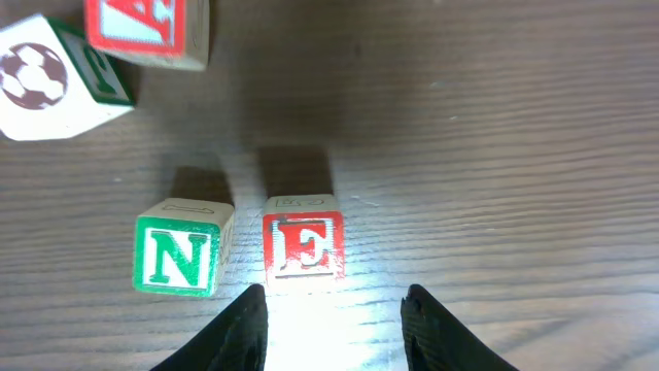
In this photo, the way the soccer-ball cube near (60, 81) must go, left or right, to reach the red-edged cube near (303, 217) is right.
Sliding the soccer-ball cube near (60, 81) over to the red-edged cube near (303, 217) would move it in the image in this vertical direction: down.
